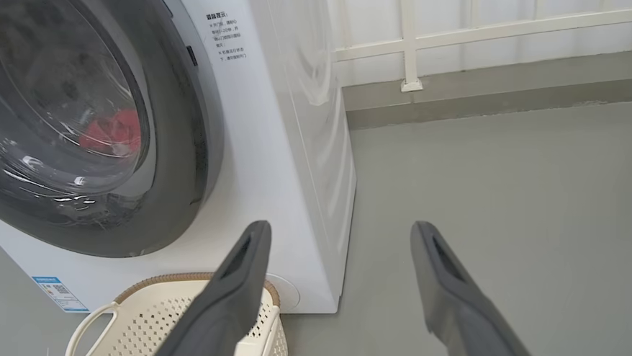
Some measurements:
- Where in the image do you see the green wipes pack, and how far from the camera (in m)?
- No green wipes pack visible
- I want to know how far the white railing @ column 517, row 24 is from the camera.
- 1.21 m
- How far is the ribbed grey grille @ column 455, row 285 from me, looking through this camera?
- Not found
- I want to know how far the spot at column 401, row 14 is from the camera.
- 1.25 m
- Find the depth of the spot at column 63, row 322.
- 0.79 m
